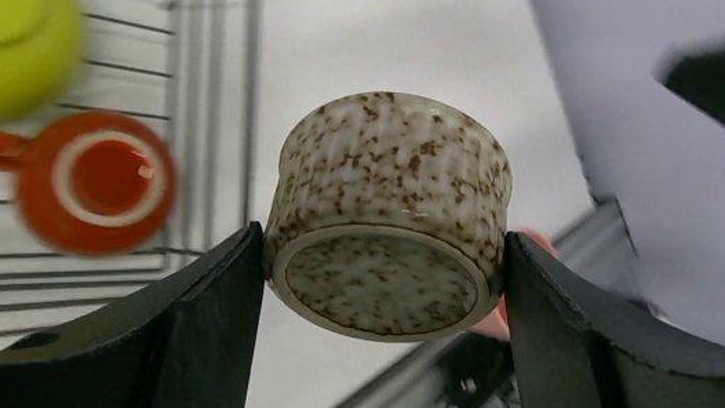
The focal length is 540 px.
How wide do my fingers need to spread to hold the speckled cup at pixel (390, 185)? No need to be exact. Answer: 2 inches
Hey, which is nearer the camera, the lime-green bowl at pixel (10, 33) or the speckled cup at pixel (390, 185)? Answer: The speckled cup
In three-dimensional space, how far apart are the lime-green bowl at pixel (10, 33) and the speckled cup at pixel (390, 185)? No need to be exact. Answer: 10 inches
